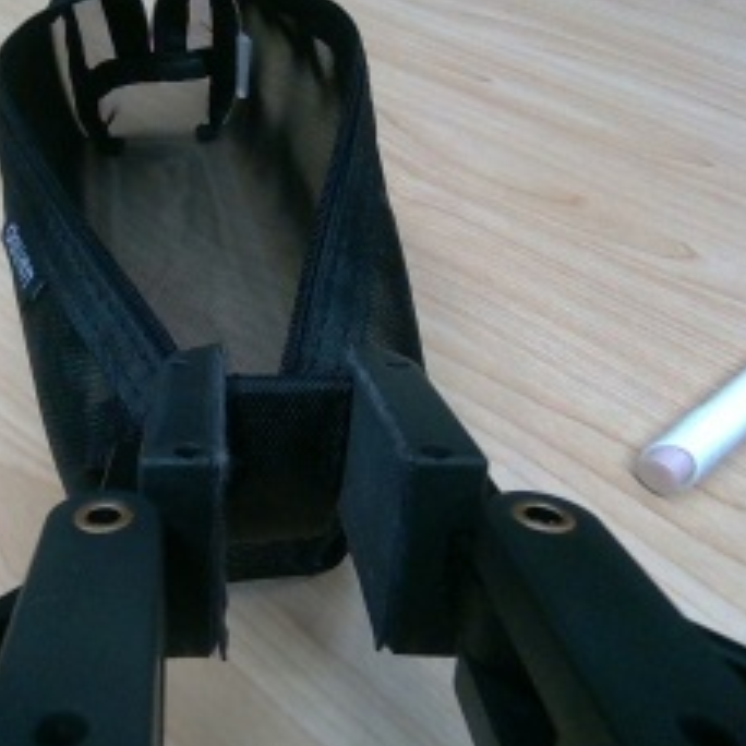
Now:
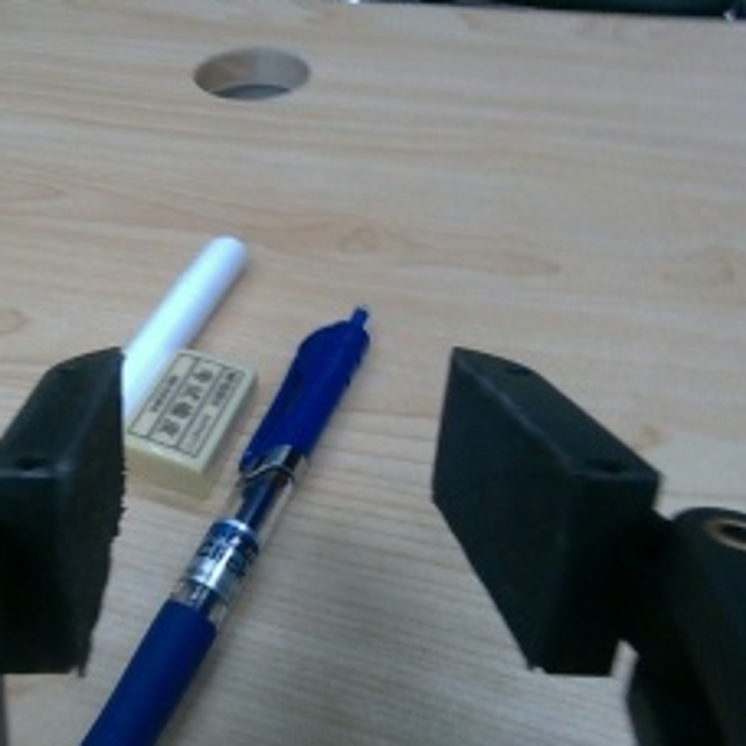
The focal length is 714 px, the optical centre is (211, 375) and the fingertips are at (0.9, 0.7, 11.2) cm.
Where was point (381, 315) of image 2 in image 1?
out of view
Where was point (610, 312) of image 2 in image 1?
out of view
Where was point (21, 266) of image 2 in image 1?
[683, 211]
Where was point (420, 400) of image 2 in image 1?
out of view
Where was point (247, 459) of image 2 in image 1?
out of view
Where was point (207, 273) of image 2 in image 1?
out of view
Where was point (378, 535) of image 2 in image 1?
out of view
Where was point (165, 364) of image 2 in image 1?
out of view
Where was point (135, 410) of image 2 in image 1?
out of view
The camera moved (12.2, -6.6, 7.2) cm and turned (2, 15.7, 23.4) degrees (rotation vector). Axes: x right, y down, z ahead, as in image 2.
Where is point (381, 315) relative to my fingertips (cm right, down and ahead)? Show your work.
Same point in image 1: out of view, so can't triangulate
Estimated depth: about 19.9 cm
Right of the camera = (x - centre x) * depth / focal length = (381 - 211) * 19.9 / 714 = 4.7 cm
Down from the camera = (y - centre y) * depth / focal length = (315 - 375) * 19.9 / 714 = -1.7 cm
From the fingertips = (right, down, depth) - fingertips = (4.7, -1.7, 19.9) - (0.9, 0.7, 11.2) = (3.8, -2.4, 8.7) cm
Would closing now pinch that exact spot? no
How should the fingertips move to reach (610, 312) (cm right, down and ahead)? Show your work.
Same point in image 1: out of view, so can't triangulate
Estimated depth: about 19.5 cm
Right of the camera = (x - centre x) * depth / focal length = (610 - 211) * 19.5 / 714 = 10.9 cm
Down from the camera = (y - centre y) * depth / focal length = (312 - 375) * 19.5 / 714 = -1.7 cm
From the fingertips = (right, down, depth) - fingertips = (10.9, -1.7, 19.5) - (0.9, 0.7, 11.2) = (10.0, -2.4, 8.3) cm
Would closing now pinch that exact spot? no
